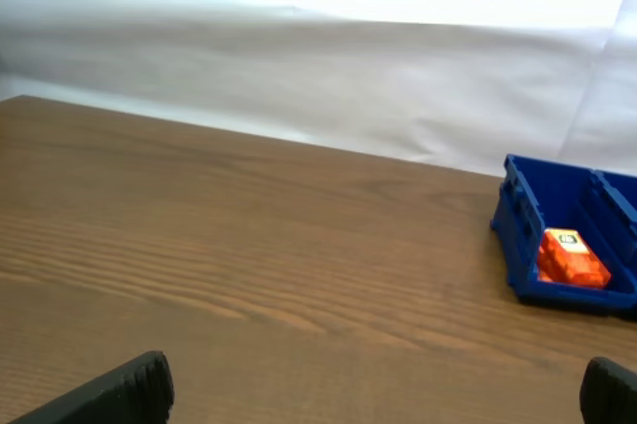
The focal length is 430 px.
the tray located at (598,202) left/right from fingers: 214 mm to the right
sideways offset of the orange candy from fingertips: 164 mm to the right
measured depth of the orange candy: 375 mm
fingertip approach distance the tray: 342 mm
